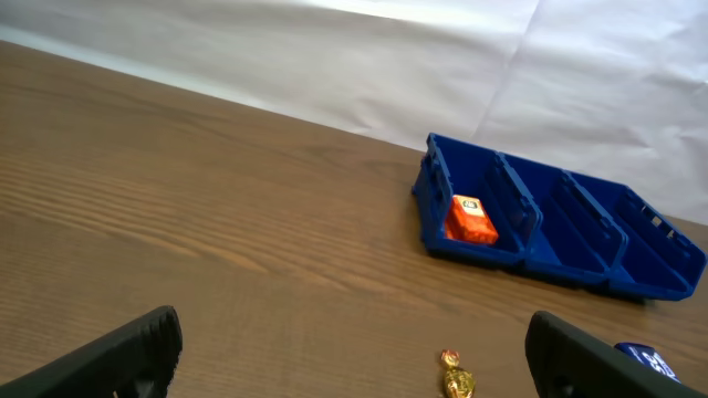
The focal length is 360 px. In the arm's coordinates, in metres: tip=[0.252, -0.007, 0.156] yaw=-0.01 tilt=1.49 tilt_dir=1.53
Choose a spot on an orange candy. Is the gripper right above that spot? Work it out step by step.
Orange candy: at (468, 222)
Spot straight below the gripper: below the picture
Gap right in the picture ≈ 0.150 m
Gap up in the picture ≈ 0.261 m
Picture right, in the arm's axes = (cos(yaw), sin(yaw)) = (cos(-0.01), sin(-0.01)) = (1.000, -0.010)
Picture up, in the arm's axes = (-sin(yaw), cos(yaw)) = (0.010, 1.000)
Move = gap right × picture right + gap up × picture up = 0.150 × (1.000, -0.010) + 0.261 × (0.010, 1.000) = (0.153, 0.260) m
New position = tip + move = (0.252, -0.007) + (0.153, 0.260) = (0.405, 0.253) m
Distance to move = √(0.153² + 0.260²) = 0.302 m
Lined up (within 0.02 m)? 0.302 ≥ 0.02, so no
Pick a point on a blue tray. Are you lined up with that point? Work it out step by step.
Blue tray: at (586, 237)
Spot straight below the gripper: below the picture
Gap right in the picture ≈ 0.301 m
Gap up in the picture ≈ 0.284 m
Picture right, in the arm's axes = (cos(yaw), sin(yaw)) = (cos(-0.01), sin(-0.01)) = (1.000, -0.010)
Picture up, in the arm's axes = (-sin(yaw), cos(yaw)) = (0.010, 1.000)
Move = gap right × picture right + gap up × picture up = 0.301 × (1.000, -0.010) + 0.284 × (0.010, 1.000) = (0.304, 0.281) m
New position = tip + move = (0.252, -0.007) + (0.304, 0.281) = (0.556, 0.274) m
Distance to move = √(0.304² + 0.281²) = 0.414 m
Lined up (within 0.02 m)? 0.414 ≥ 0.02, so no
